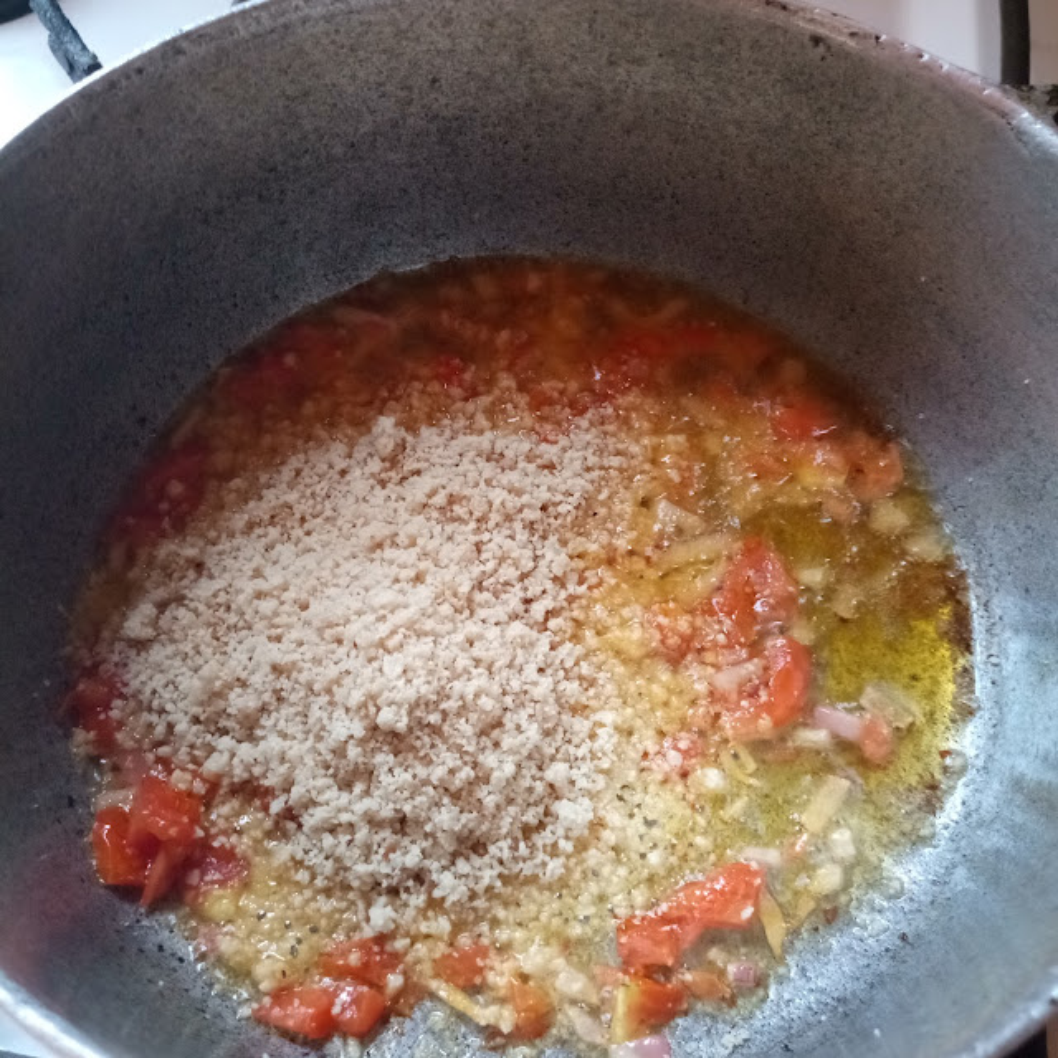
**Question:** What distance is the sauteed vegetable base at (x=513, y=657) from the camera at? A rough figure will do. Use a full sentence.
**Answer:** The sauteed vegetable base at (x=513, y=657) sits 0.31 m from the camera.

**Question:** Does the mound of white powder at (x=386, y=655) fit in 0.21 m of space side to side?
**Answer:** Yes

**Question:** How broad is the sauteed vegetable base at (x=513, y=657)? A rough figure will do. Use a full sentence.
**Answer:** The sauteed vegetable base at (x=513, y=657) has a width of 0.18 m.

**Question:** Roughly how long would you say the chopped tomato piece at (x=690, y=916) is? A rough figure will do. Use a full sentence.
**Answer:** The longest side of the chopped tomato piece at (x=690, y=916) is approximately 0.03 m.

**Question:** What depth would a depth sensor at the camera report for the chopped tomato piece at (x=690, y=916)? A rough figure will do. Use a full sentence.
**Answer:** The camera is separated from the chopped tomato piece at (x=690, y=916) by 0.30 m.

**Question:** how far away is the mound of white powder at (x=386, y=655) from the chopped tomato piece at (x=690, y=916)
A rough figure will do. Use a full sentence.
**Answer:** As the crow flies, the chopped tomato piece at (x=690, y=916) to the mound of white powder at (x=386, y=655) is 0.07 m.

